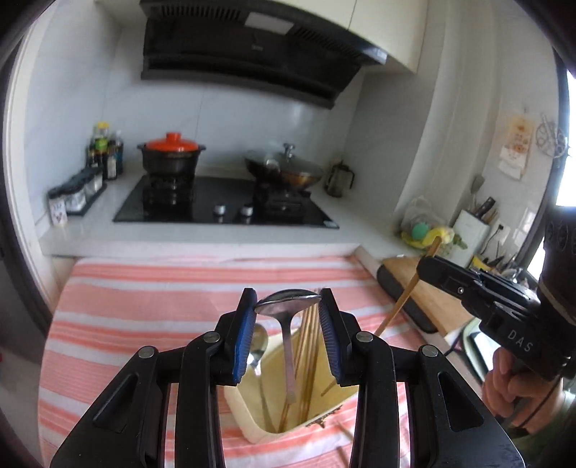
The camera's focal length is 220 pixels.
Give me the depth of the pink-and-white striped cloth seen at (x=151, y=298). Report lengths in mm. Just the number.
400
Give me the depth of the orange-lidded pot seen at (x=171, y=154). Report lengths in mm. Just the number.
587
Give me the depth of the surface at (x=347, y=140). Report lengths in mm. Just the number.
1123
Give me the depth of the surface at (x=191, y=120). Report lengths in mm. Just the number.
830
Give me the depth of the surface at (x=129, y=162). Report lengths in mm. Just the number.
802
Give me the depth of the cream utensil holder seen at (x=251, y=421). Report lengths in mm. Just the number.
182
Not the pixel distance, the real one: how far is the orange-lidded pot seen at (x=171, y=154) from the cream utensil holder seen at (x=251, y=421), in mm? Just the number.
691
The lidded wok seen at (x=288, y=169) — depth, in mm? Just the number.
712
